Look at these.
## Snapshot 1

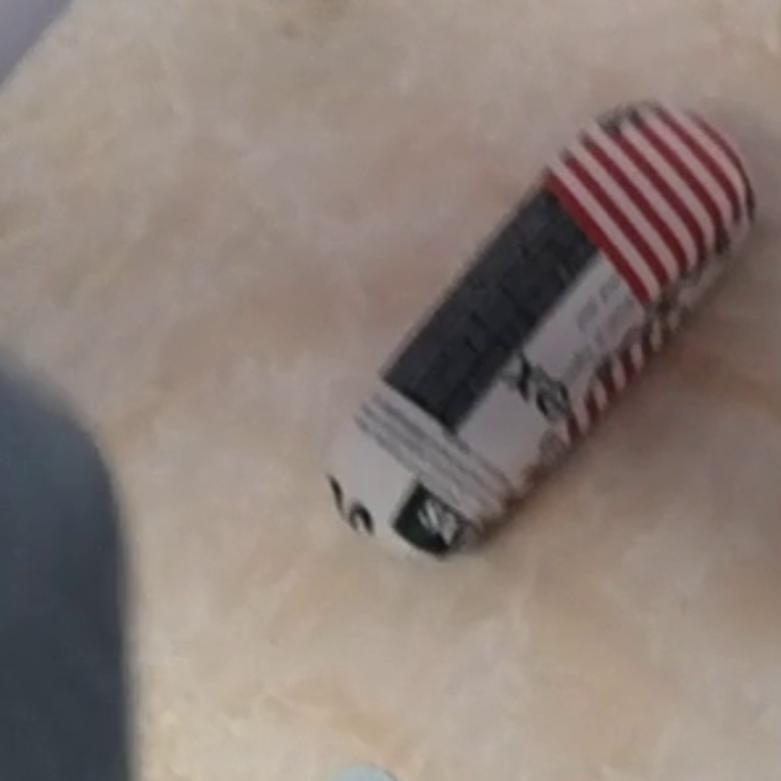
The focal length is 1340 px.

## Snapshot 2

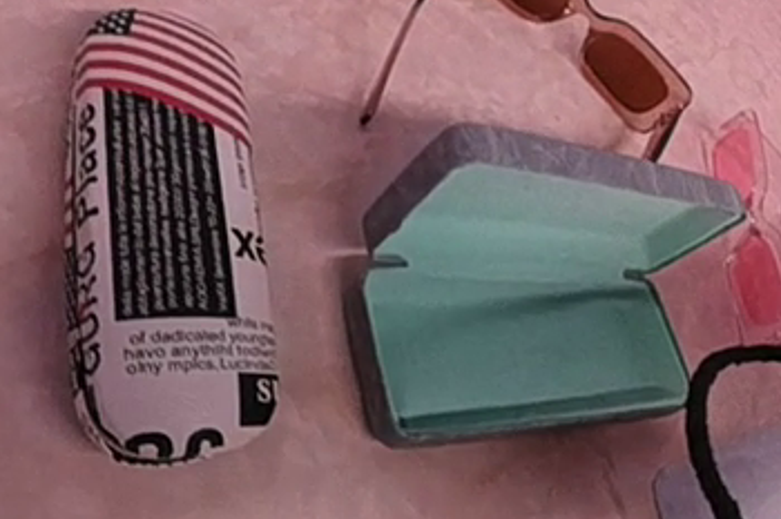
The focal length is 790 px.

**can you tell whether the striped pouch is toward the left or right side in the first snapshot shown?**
right

